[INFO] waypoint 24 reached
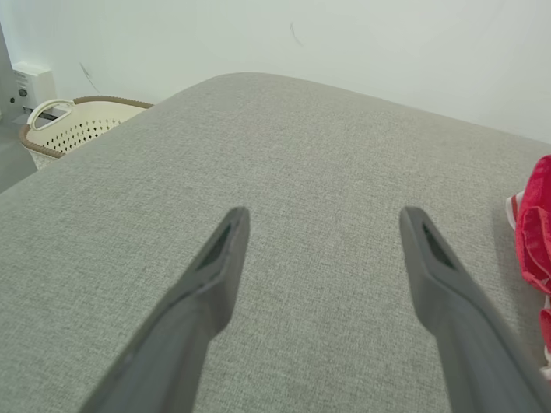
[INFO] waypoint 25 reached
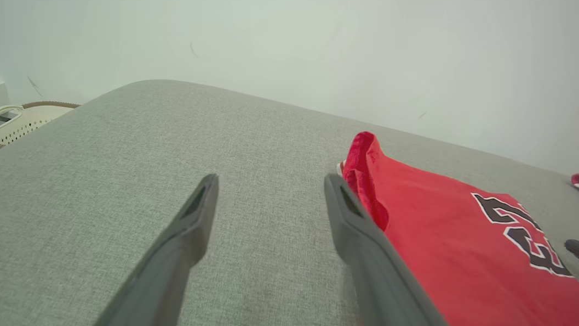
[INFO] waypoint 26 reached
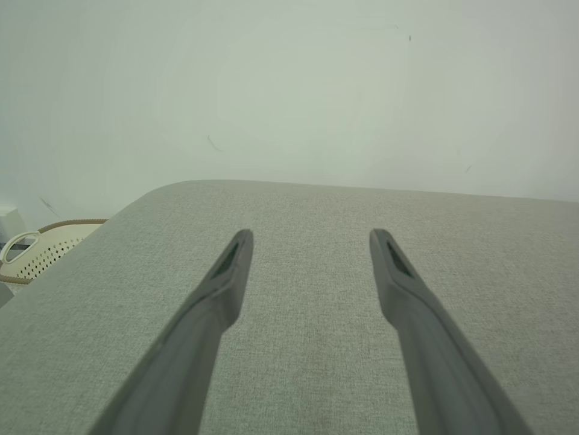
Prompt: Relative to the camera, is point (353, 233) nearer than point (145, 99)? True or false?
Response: true

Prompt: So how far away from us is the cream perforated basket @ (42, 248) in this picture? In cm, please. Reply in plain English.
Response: From where the picture was taken, the cream perforated basket @ (42, 248) is about 70.5 centimeters away.

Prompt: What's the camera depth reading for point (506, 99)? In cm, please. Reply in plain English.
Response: Seen from the camera, point (506, 99) lies at a depth of 54.1 centimeters.

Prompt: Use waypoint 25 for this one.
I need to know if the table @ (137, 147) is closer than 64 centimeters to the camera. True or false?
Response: true

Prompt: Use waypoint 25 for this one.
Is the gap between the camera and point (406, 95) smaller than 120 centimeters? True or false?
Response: true

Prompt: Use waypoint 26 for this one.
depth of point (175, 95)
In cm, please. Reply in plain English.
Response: Relative to the camera, point (175, 95) sits at a depth of 59.9 centimeters.

